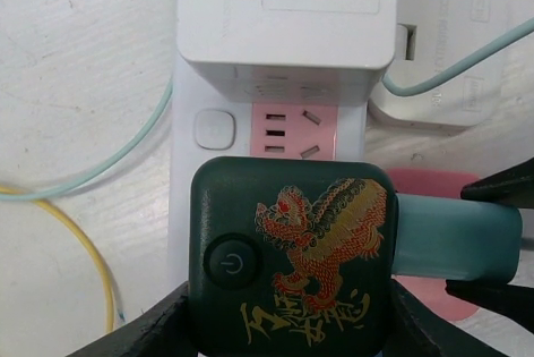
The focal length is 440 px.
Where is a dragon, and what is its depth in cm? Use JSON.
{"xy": [323, 235], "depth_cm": 11.5}
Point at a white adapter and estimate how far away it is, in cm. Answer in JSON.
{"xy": [286, 19], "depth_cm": 11.3}
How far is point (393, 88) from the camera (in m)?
0.188
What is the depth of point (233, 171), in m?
0.114
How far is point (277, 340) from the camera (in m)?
0.116
